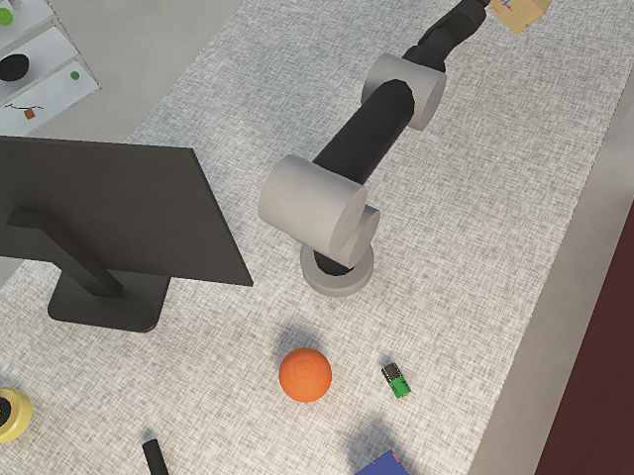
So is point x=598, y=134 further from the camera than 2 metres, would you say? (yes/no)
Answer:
no
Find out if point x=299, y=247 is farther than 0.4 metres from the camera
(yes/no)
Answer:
yes
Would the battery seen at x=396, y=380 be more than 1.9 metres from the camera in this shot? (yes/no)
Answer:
no
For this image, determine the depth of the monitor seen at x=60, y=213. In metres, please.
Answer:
It's about 0.676 metres away.
